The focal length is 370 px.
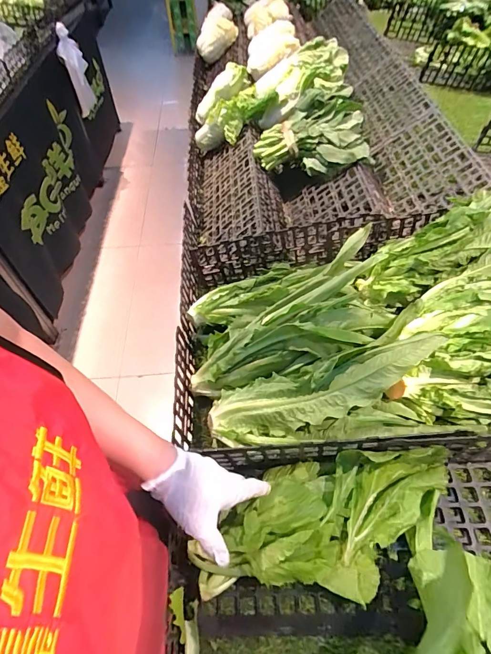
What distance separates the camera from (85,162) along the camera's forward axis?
1884 millimetres

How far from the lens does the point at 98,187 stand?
6.780 ft

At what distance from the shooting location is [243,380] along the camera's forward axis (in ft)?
1.964

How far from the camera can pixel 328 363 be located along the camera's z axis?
1.758ft

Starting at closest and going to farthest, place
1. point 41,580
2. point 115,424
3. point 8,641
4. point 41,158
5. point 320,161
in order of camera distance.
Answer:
point 8,641 < point 41,580 < point 115,424 < point 320,161 < point 41,158

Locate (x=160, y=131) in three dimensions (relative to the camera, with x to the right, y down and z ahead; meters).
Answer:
(-0.577, -1.337, 2.511)

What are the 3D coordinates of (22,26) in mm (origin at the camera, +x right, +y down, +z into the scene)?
(-783, -1056, 1292)

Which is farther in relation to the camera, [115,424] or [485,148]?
[485,148]

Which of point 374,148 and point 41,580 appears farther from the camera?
point 374,148

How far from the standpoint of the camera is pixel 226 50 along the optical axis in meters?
1.243

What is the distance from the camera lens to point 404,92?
896 millimetres

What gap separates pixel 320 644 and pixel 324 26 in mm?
1689

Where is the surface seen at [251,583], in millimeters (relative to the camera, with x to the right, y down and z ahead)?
(8, 326, 467)

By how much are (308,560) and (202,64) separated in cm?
147.5

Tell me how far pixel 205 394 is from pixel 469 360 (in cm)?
39.3

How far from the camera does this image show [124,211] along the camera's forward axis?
6.999ft

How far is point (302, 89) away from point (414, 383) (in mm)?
834

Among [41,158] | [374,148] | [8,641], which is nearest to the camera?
[8,641]

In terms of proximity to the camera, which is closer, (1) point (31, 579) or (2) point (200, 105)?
(1) point (31, 579)

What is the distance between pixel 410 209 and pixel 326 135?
237 mm

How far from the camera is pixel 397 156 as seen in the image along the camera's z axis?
0.843m

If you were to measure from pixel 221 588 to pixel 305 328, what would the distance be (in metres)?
0.363

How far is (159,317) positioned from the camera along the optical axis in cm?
201.1
